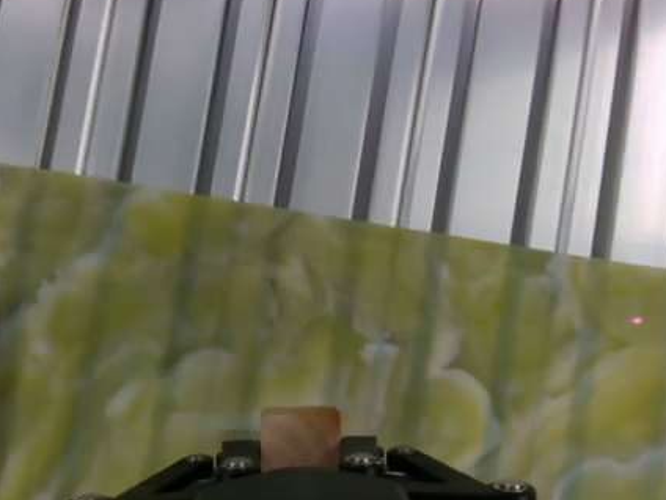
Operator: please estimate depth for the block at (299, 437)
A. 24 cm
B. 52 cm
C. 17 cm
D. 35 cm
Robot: C
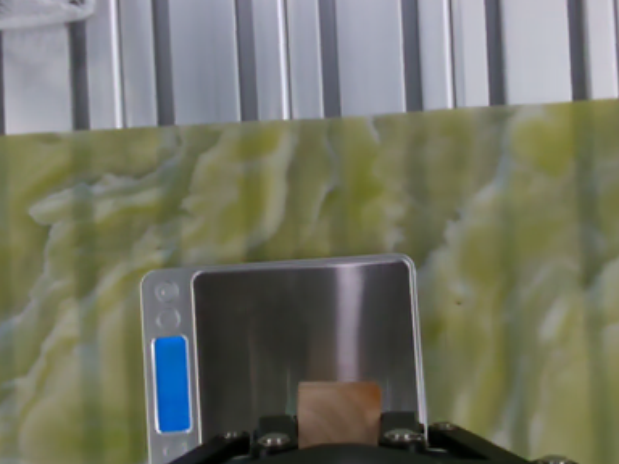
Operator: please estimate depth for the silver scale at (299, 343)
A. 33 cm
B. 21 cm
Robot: A
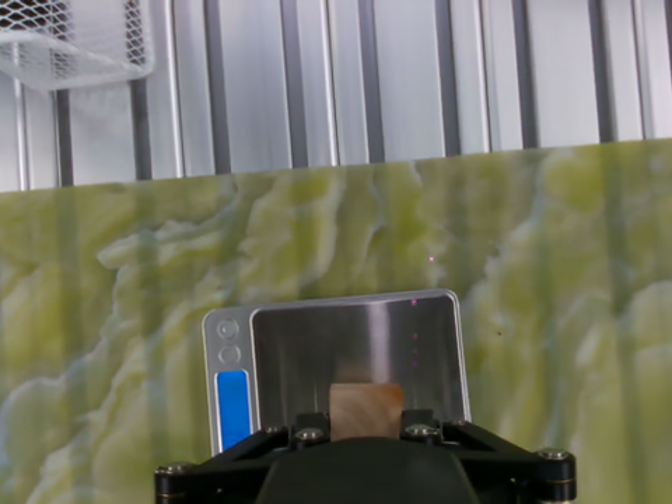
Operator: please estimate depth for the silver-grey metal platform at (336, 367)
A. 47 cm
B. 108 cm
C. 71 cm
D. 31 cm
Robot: D
